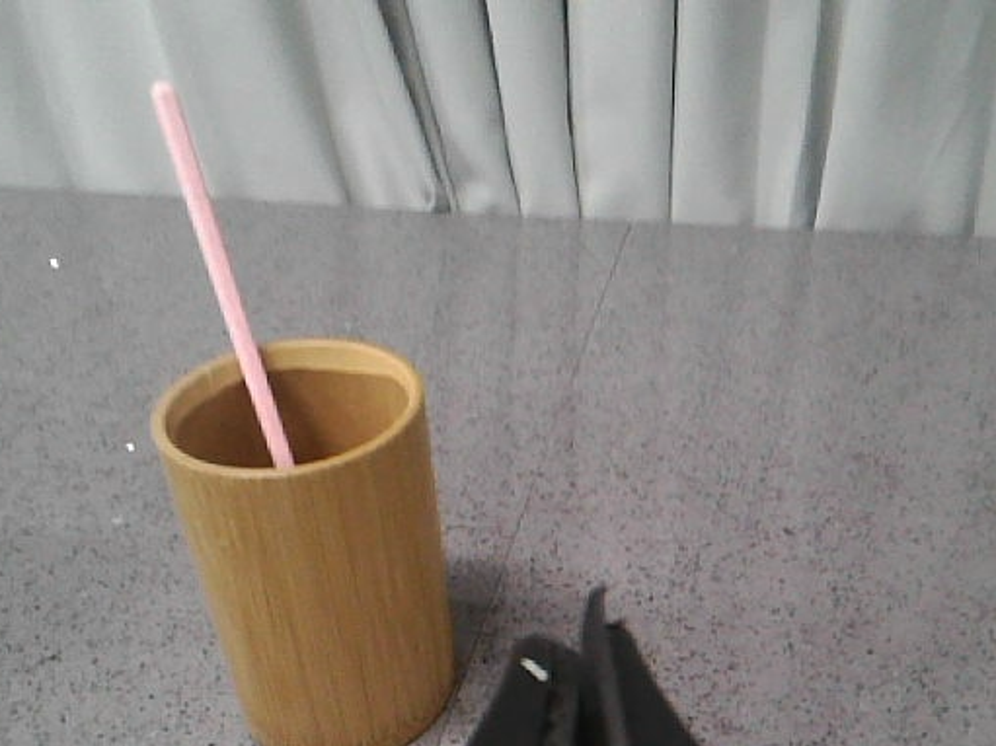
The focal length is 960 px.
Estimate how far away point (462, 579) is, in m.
0.420
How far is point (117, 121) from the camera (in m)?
0.795
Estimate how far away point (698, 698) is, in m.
0.363
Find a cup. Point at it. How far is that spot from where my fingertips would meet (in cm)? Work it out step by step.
Where the fingertips would meet: pixel (581, 708), depth ≈ 11.7 cm
Cup: pixel (318, 554), depth ≈ 28.7 cm
Ahead = object depth − fingertip depth = 28.7 − 11.7 = 17.0 cm
Right of the fingertips ≈ -7.4 cm
Down from the fingertips ≈ 0.1 cm
Distance = √(ahead² + right² + down²) = √(17.0² + (-7.4)² + 0.1²) = 18.5 cm
